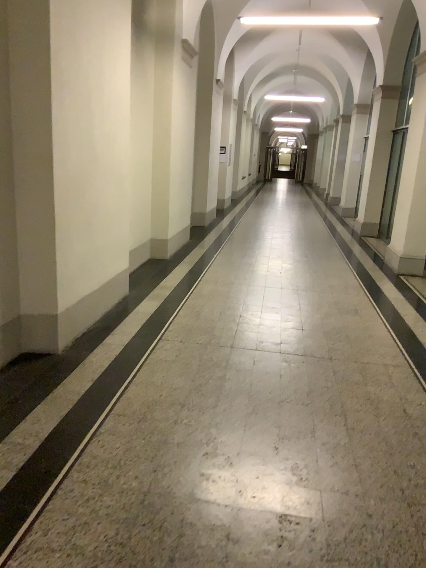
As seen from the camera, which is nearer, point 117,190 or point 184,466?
point 184,466

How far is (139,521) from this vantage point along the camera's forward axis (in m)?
2.00

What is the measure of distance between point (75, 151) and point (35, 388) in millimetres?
1789

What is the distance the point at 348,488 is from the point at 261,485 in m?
0.42

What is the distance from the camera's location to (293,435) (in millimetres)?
2707

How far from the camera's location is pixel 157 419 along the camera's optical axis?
2.78 m

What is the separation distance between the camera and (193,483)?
2.25 m

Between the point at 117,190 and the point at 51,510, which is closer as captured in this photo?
the point at 51,510

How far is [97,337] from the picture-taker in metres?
3.94

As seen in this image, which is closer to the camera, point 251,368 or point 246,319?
point 251,368

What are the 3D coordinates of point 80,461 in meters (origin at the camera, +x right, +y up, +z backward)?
(-0.66, -0.91, -2.35)

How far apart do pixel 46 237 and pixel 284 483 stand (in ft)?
7.38

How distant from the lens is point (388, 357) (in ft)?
12.7

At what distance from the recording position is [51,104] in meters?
3.20

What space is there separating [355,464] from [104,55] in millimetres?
3610

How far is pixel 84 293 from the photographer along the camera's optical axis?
4090mm

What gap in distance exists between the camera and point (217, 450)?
252cm

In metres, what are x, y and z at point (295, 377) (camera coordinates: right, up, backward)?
(0.60, -0.72, -3.43)

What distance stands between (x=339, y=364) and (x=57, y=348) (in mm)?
2183

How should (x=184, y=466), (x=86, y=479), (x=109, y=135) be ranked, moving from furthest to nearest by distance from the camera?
1. (x=109, y=135)
2. (x=184, y=466)
3. (x=86, y=479)

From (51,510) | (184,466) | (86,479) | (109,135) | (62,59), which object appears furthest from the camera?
(109,135)

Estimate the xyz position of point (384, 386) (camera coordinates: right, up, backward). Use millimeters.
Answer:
(1227, -774, -3377)

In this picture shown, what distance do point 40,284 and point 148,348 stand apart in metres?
0.97
